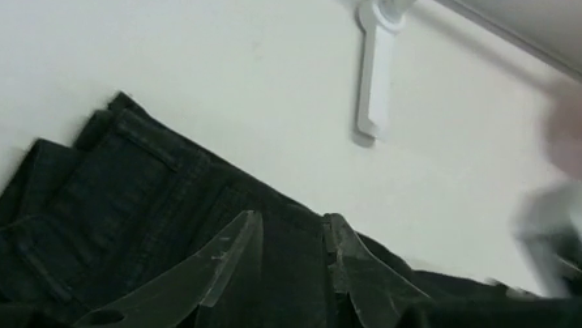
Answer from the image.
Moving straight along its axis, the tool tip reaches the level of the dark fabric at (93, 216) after 0.142 m.
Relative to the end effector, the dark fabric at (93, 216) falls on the left.
